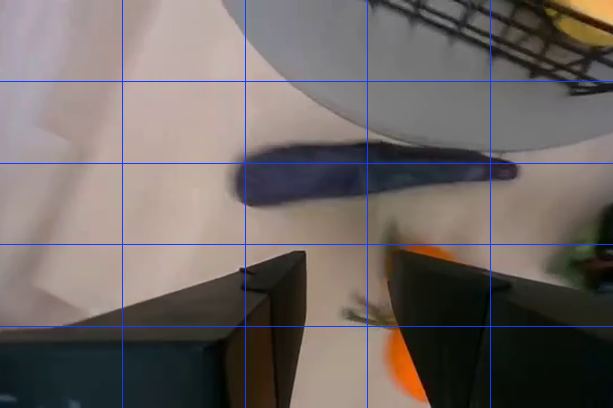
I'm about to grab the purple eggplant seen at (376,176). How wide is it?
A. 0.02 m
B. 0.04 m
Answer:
B
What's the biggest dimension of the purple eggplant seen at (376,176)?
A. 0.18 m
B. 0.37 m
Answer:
A
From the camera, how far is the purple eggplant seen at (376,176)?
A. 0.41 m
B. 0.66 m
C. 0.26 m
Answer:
C
